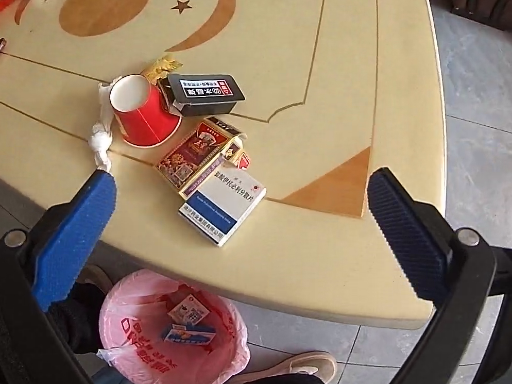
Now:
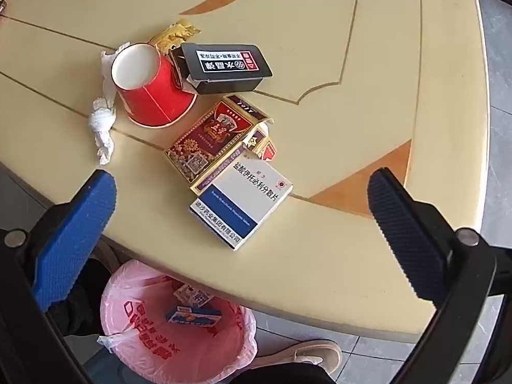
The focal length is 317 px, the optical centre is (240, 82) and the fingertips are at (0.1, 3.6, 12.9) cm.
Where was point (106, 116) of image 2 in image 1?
[104, 138]
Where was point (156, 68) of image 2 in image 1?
[148, 92]
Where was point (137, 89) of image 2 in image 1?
[132, 112]
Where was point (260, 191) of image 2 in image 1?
[238, 194]
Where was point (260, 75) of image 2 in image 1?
[235, 99]
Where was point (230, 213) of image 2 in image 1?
[213, 213]
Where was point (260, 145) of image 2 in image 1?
[236, 156]
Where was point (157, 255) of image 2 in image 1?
[150, 255]
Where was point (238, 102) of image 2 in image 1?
[216, 122]
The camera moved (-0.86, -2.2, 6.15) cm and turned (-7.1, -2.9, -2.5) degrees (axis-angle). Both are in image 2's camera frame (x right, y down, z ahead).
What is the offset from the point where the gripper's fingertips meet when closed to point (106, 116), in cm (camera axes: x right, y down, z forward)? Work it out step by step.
Match in image 1: (104, 138)
Lens distortion: too large to triangulate
Depth ≈ 32.8 cm
Right of the camera ≈ -14.9 cm
Down from the camera ≈ 3.8 cm
Offset = (right, down, depth) - fingertips = (-14.9, 3.8, 32.8) - (0.1, 3.6, 12.9) = (-15.0, 0.2, 19.9) cm
Between the fingers? no
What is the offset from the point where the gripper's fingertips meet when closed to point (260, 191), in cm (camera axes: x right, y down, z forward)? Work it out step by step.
Match in image 1: (238, 194)
Lens distortion: small
Without the rotation = (238, 194) rotated by (7.1, 2.9, 2.5) degrees = (250, 152)
Parallax in y = 152 - 191 = -39 px
Pixels from centre = 152 - 82 = 70 px
Depth = (focal length · move down - pixels from centre · move ahead) / parallax = (317 · (-2.2) - 70 · 6.15) / (-39) = (-697.4 - 430.5) / (-39) = -1127.9 / (-39) = 28.9 cm
Right of the camera ≈ 1.9 cm
Down from the camera ≈ 10.4 cm
Offset = (right, down, depth) - fingertips = (1.9, 10.4, 28.9) - (0.1, 3.6, 12.9) = (1.8, 6.8, 16.0) cm
Between the fingers? no
